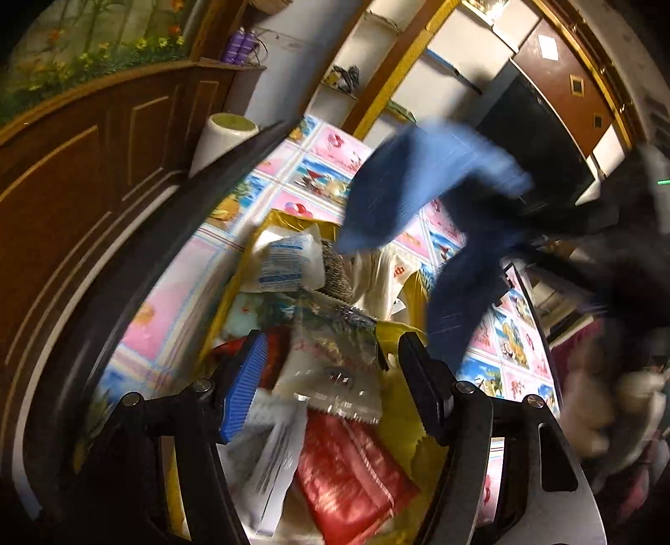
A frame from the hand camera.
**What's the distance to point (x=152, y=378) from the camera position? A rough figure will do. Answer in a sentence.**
Point (x=152, y=378) is at a depth of 14 centimeters.

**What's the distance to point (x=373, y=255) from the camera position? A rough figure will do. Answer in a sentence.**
Point (x=373, y=255) is at a depth of 25 centimeters.

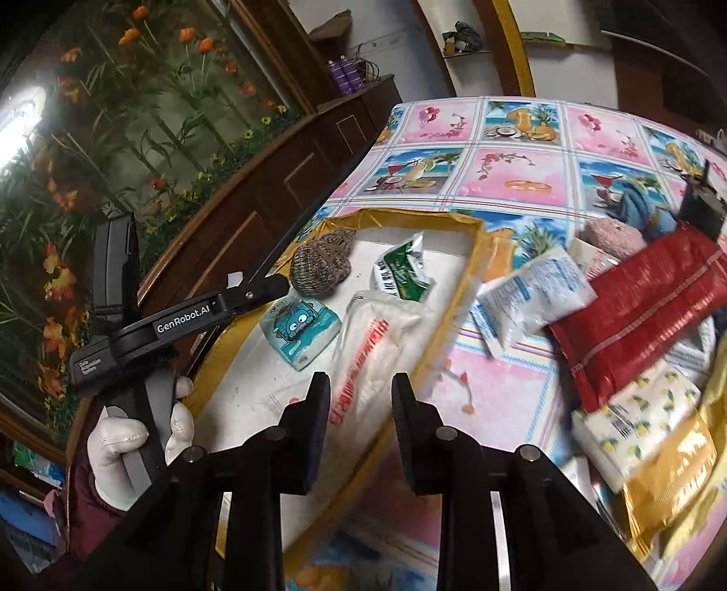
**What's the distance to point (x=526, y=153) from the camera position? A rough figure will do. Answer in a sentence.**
Point (x=526, y=153) is at a depth of 28 centimeters.

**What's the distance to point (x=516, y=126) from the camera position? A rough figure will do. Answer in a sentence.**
Point (x=516, y=126) is at a depth of 31 centimeters.

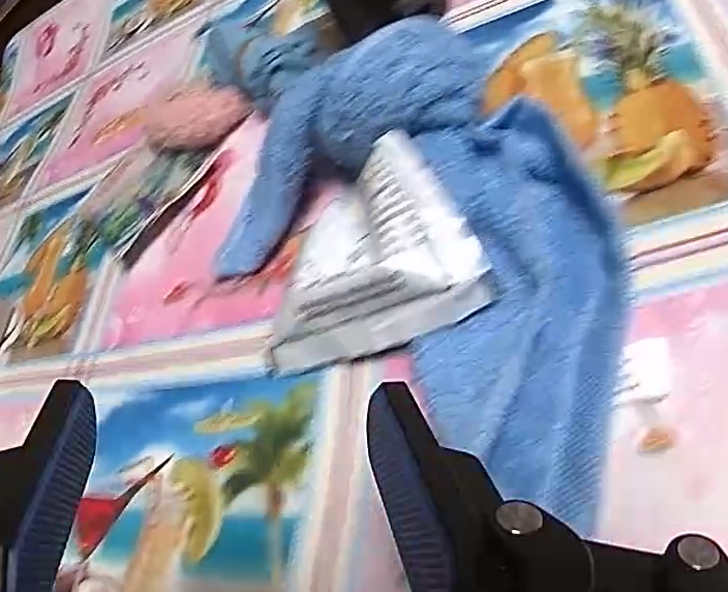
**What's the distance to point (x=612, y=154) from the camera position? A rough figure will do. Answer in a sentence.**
Point (x=612, y=154) is at a depth of 19 centimeters.

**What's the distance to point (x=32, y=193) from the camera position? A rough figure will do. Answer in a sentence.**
Point (x=32, y=193) is at a depth of 42 centimeters.

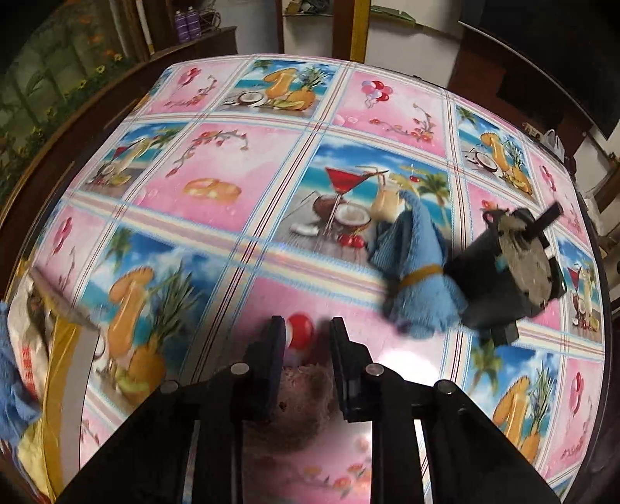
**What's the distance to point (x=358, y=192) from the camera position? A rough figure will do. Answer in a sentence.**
Point (x=358, y=192) is at a depth of 17 centimeters.

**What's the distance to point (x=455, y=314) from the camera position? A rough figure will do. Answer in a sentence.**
Point (x=455, y=314) is at a depth of 11 centimeters.

